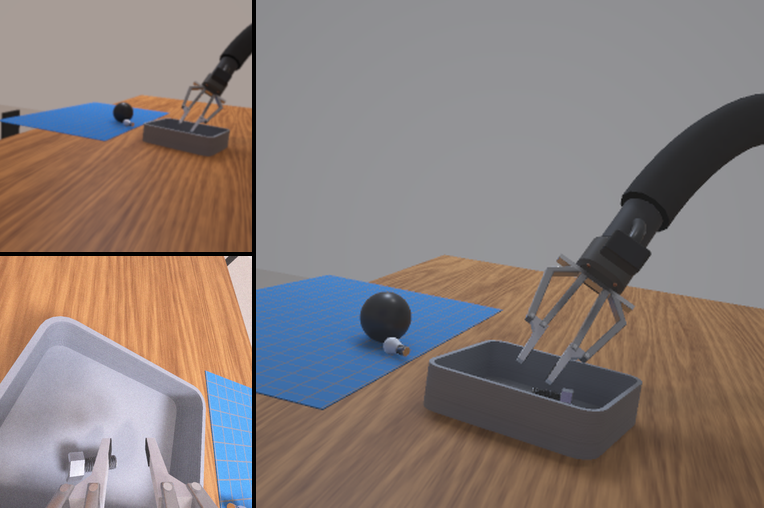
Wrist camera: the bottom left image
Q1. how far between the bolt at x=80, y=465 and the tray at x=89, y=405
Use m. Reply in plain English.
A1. The tray at x=89, y=405 lies at a distance from the bolt at x=80, y=465 of about 0.05 m.

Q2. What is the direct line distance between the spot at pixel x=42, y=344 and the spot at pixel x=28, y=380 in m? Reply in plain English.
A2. The spot at pixel x=42, y=344 and the spot at pixel x=28, y=380 sit about 0.04 m from each other.

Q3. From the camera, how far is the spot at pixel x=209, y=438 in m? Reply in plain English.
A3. The depth of the spot at pixel x=209, y=438 is 0.23 m.

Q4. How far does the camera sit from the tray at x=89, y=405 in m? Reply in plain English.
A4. Relative to the camera, the tray at x=89, y=405 sits at a depth of 0.16 m.

